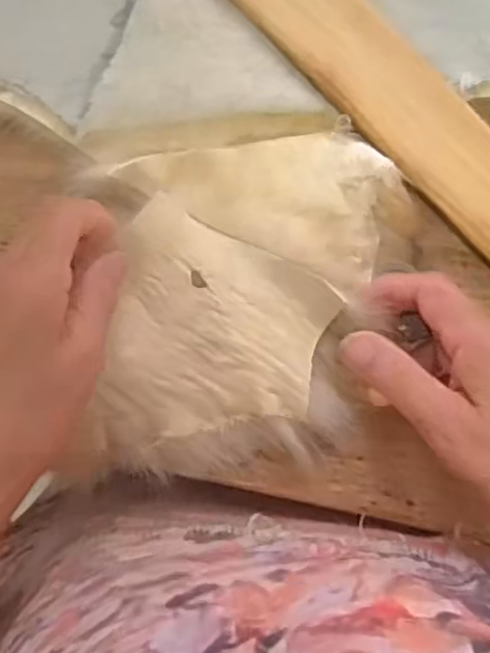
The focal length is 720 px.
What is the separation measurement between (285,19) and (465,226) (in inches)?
5.74

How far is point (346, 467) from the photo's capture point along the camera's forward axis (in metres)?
0.397

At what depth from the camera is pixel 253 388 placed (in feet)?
1.239

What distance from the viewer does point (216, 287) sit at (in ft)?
1.227

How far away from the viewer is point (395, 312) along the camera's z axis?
352 mm

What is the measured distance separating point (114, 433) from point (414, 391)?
0.494ft

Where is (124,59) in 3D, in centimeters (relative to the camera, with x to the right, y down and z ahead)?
(-6.3, -13.9, 35.8)

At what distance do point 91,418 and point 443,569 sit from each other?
17.7 centimetres

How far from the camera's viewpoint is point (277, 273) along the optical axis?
0.378 m

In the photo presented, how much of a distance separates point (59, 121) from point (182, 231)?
0.089 metres

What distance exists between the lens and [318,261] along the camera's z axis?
37.7cm

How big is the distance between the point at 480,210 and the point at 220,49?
162mm

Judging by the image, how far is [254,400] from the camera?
0.377 m

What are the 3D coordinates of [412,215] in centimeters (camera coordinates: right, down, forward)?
(8.9, -6.0, 37.4)

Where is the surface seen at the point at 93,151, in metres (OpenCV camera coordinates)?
(-0.080, -0.093, 0.370)

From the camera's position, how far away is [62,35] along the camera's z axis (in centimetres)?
36.4

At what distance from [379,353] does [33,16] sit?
9.76 inches

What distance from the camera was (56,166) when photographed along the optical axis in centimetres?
37.4
